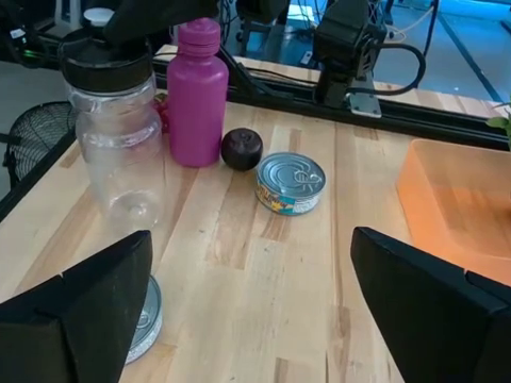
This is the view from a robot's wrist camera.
Q1. teleop here, will the can located at [291, 177] fit between the pads at 20 centimetres open?
1) Yes
2) No
A1. 1

Q2. the black lid located at [104, 68] vs the pink bottle located at [197, 70], which is further away
1) the black lid
2) the pink bottle
A2. 2

Q3. Between the can located at [291, 177] and the orange tray located at [457, 181], how far is it?
1) 46 centimetres
2) 25 centimetres
3) 86 centimetres
A3. 2

